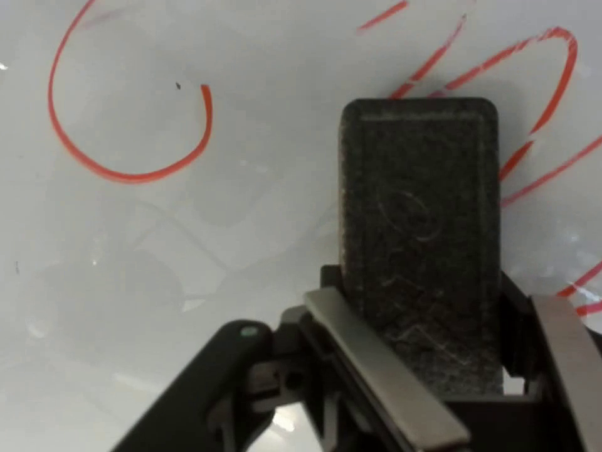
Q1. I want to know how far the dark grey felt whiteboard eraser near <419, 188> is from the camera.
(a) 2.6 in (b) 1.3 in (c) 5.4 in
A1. c

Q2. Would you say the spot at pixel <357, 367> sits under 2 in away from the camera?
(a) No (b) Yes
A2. a

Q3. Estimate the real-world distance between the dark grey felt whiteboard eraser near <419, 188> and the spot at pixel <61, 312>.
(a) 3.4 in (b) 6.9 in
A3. b

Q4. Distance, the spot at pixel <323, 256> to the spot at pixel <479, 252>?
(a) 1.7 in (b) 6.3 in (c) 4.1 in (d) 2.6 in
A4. d

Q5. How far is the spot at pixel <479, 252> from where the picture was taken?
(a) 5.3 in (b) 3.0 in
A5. a

